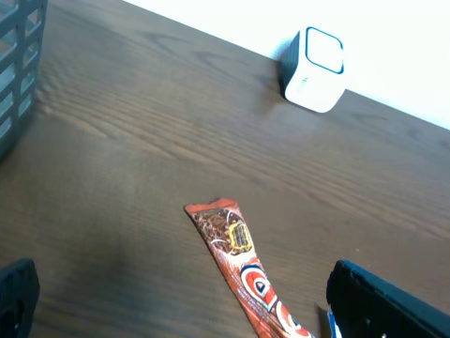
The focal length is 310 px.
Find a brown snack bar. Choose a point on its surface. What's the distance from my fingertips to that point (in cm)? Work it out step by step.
Where the fingertips would meet: pixel (178, 277), depth ≈ 9.5 cm
Brown snack bar: pixel (217, 217), depth ≈ 26.8 cm
Ahead = object depth - fingertip depth = 26.8 - 9.5 = 17.3 cm
Right of the fingertips ≈ 3.3 cm
Down from the fingertips ≈ 0.8 cm
Distance = sqrt(ahead^2 + right^2 + down^2) = sqrt(17.3^2 + 3.3^2 + 0.8^2) = 17.6 cm
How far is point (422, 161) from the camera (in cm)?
52.9
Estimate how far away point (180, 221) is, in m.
0.275
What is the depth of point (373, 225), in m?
0.366
